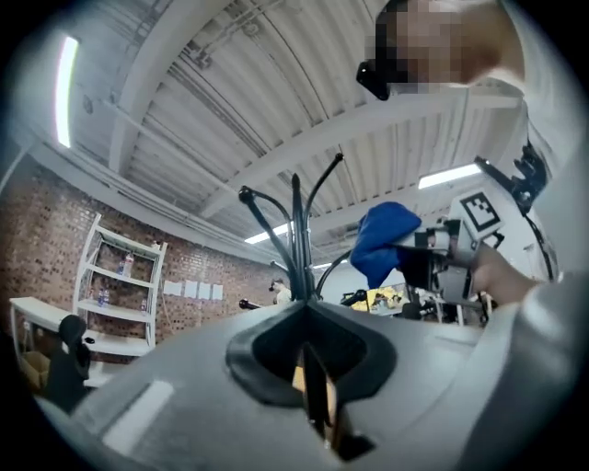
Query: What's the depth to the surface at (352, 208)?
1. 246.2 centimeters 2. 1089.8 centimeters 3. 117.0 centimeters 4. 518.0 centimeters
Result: 1
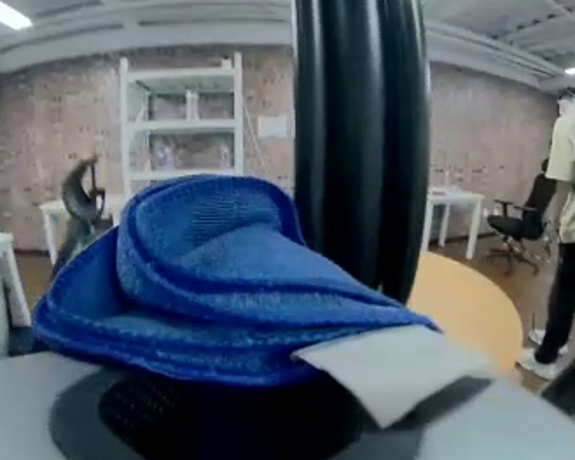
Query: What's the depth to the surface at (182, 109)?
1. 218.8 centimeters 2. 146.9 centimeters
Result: 1
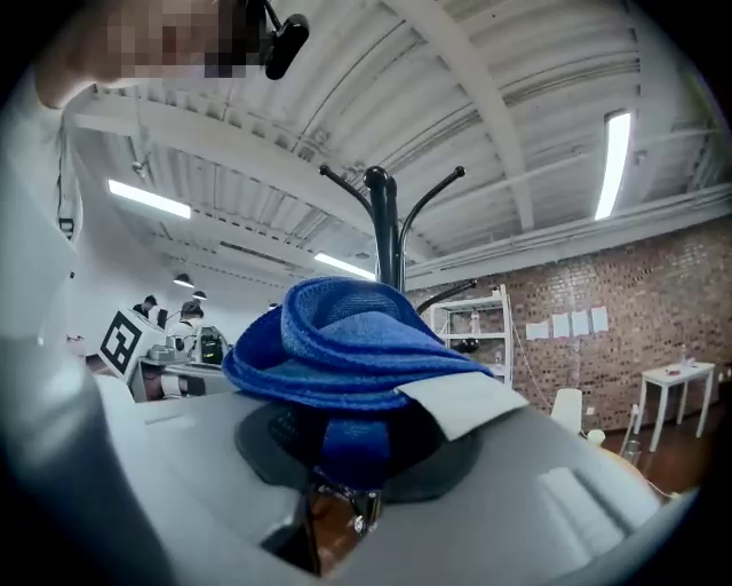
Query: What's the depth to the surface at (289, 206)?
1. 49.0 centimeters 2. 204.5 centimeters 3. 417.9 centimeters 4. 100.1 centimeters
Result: 2
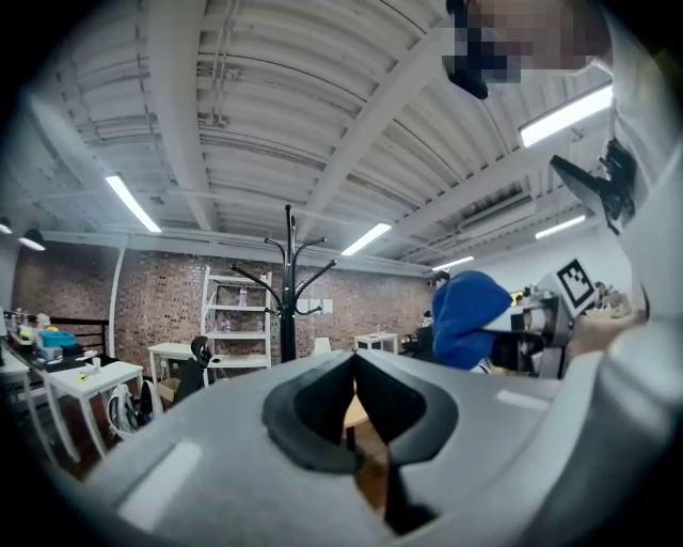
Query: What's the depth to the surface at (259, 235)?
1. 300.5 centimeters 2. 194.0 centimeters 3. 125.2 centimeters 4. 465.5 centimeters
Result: 1
